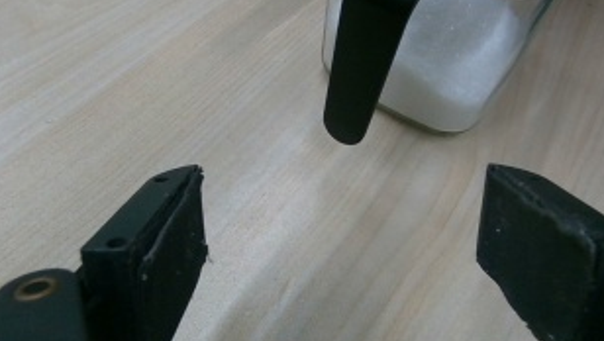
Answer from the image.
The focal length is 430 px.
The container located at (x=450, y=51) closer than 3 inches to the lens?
nope
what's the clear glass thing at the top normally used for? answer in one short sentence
it's used for storing dry stuff like the white grains inside it.
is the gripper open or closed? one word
open
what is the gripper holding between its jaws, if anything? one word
nothing
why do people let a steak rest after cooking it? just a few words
so it stays juicy
